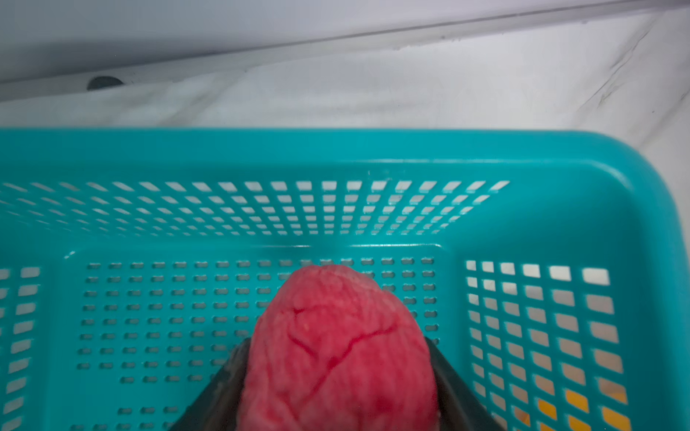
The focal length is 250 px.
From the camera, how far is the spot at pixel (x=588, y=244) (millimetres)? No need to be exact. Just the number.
107
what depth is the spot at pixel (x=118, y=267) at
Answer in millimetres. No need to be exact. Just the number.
174
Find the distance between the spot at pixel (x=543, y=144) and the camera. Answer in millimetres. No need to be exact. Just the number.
94
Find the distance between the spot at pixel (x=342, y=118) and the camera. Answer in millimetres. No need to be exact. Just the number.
199
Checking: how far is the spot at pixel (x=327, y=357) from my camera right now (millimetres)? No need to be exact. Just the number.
67
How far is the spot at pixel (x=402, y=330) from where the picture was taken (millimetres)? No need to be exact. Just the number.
75
